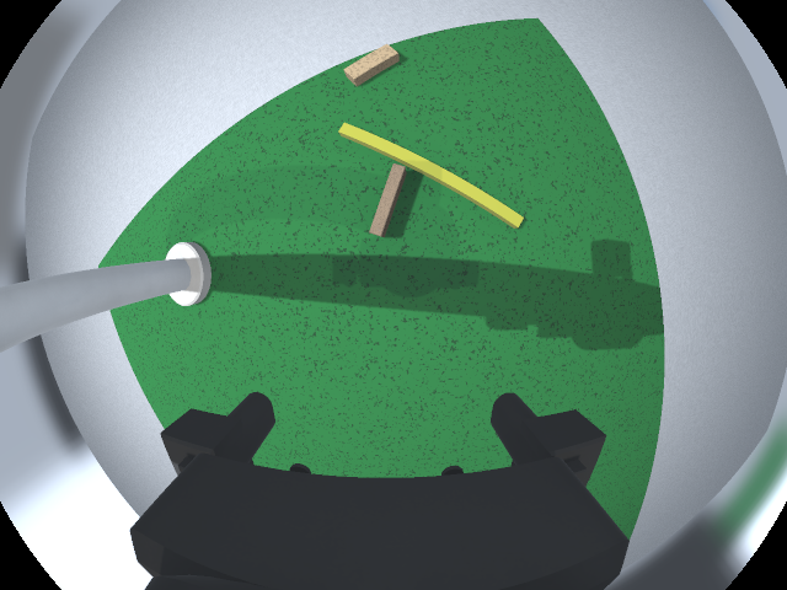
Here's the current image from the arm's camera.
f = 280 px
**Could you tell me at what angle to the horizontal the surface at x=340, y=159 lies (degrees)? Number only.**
0

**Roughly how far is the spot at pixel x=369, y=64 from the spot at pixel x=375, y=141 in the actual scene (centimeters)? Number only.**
11

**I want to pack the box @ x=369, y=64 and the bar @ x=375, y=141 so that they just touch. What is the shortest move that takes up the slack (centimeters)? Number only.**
6

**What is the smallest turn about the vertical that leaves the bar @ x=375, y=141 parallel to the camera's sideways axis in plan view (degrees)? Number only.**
29

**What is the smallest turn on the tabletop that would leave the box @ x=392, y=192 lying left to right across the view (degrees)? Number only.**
71

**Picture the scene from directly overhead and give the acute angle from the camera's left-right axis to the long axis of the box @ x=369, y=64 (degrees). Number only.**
37

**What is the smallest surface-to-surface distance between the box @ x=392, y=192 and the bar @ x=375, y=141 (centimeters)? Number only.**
1

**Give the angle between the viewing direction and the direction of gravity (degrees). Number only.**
10

